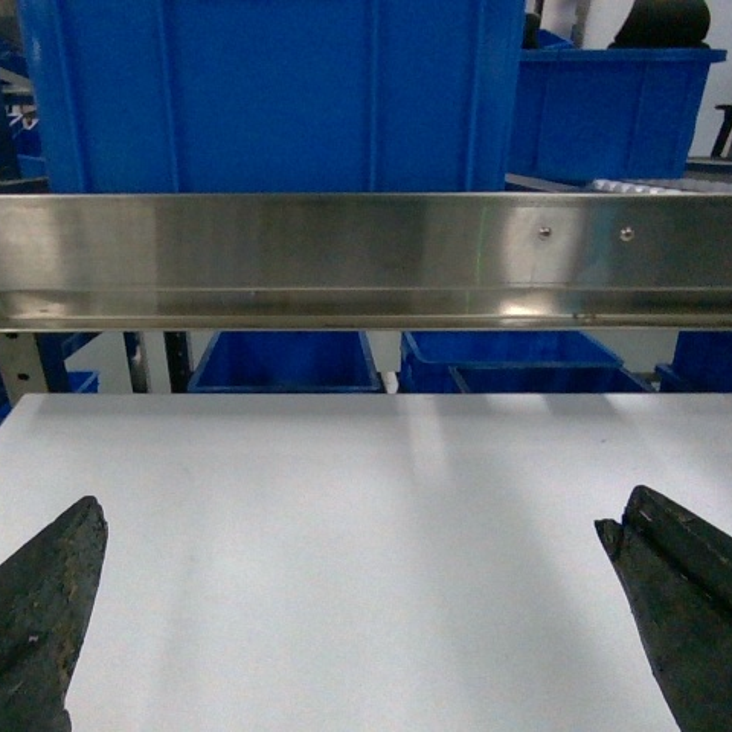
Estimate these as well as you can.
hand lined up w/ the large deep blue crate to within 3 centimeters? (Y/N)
N
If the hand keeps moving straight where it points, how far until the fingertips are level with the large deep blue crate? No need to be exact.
37 centimeters
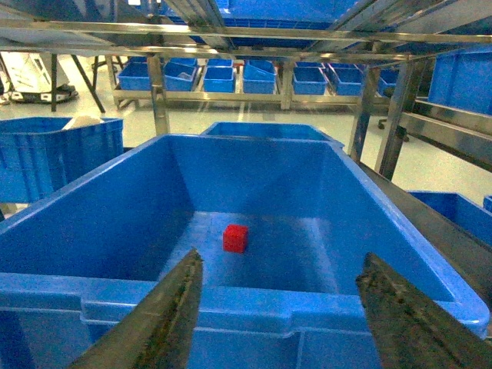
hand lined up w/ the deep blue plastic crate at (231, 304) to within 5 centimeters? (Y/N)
N
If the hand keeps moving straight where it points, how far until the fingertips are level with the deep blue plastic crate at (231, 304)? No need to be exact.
4 centimeters
